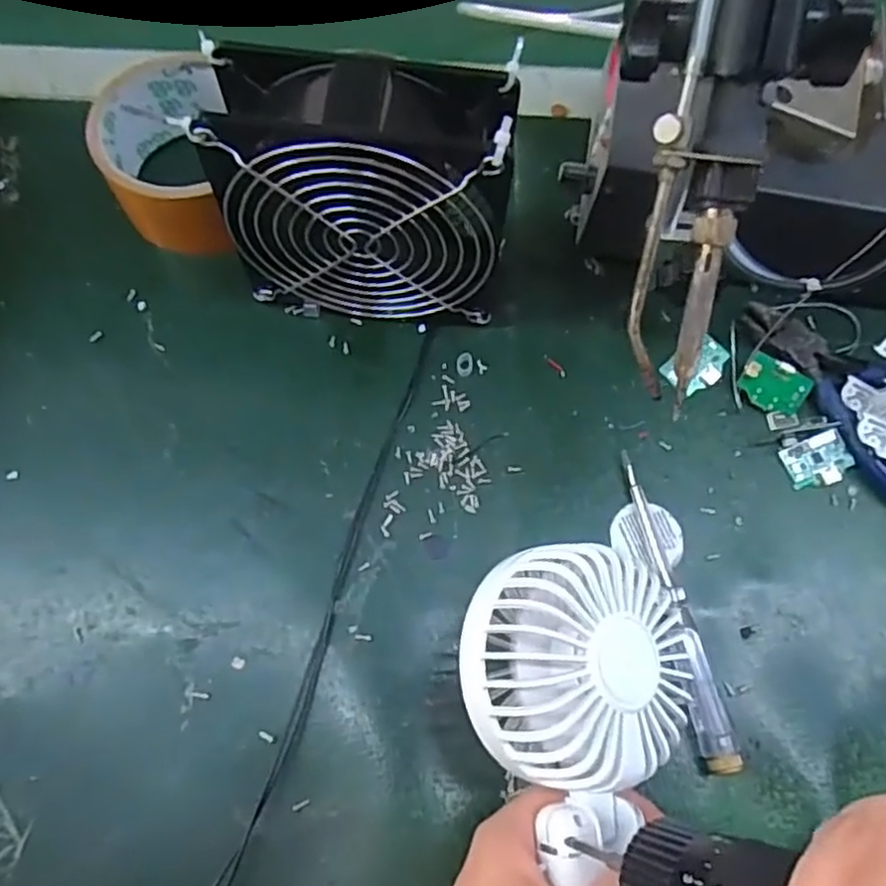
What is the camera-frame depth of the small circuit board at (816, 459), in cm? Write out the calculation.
Edge pixels: (785, 470), (849, 452)
True size across the view ≈ 3.2 cm
Size in pixels = √((849 − 785)² + (470 − 452)²) = 66 px
Focal length ≈ 700 px
Depth = focal length × true size ÷ size in pixels = 700 × 3.2 ÷ 66 = 33.9 cm
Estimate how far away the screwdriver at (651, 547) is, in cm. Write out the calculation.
Edge pixels: (622, 467), (742, 763)
True size across the view ≈ 14.1 cm
Size in pixels = √((742 − 622)² + (763 − 467)²) = 319 px
Depth = focal length × true size ÷ size in pixels = 700 × 14.1 ÷ 319 = 30.9 cm
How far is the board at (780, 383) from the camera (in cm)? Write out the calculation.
Edge pixels: (743, 367), (803, 404)
True size across the view ≈ 3.4 cm
Size in pixels = √((803 − 743)² + (404 − 367)²) = 70 px
Depth = focal length × true size ÷ size in pixels = 700 × 3.4 ÷ 70 = 34.0 cm
